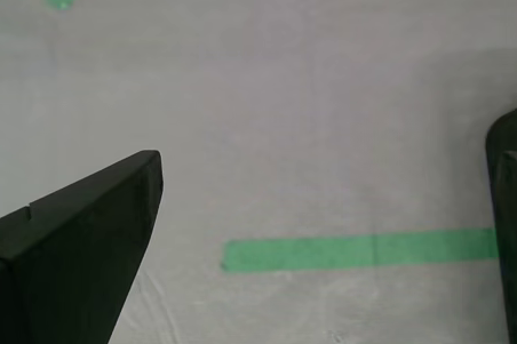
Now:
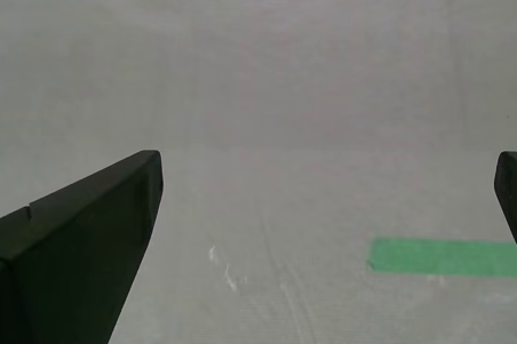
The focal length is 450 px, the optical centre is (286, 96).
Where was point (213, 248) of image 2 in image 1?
hidden
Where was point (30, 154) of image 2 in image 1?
out of view
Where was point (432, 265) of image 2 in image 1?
[280, 263]
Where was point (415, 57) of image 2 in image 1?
[270, 60]
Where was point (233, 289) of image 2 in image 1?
hidden
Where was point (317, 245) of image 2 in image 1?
[175, 253]
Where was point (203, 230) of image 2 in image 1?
hidden
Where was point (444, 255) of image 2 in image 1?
[291, 253]
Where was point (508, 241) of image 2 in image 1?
[350, 235]
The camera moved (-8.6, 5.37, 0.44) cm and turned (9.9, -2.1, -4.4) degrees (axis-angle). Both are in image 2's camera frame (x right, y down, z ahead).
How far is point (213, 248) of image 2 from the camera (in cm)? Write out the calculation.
Match in image 1: hidden, so can't triangulate
Depth by eye ≈ 25.5 cm
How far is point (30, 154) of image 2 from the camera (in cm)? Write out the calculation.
Match in image 1: out of view, so can't triangulate
Depth by eye ≈ 27.7 cm
